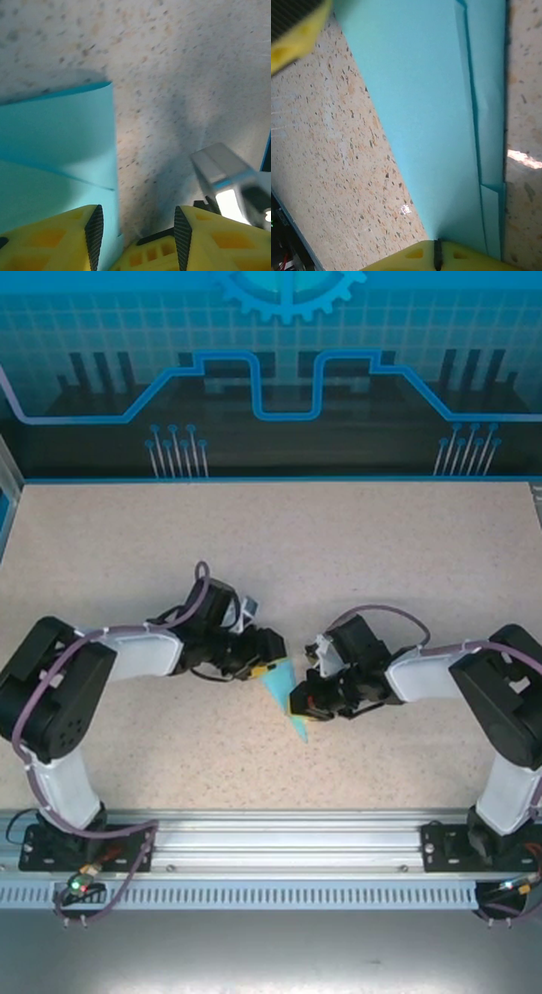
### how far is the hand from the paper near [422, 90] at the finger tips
Approx. 2.2 in

